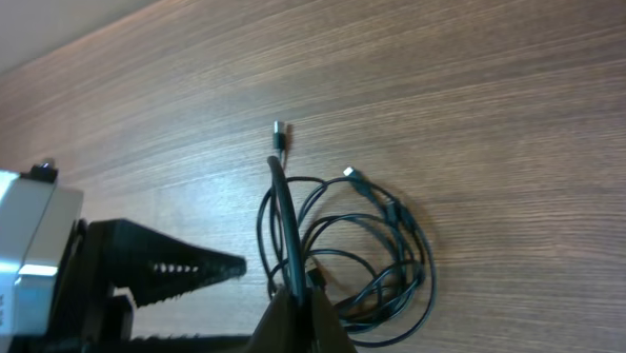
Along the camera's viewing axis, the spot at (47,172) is 13cm out.
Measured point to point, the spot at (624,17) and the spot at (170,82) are 46cm apart.
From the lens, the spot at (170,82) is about 45cm away.
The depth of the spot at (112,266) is 18cm.
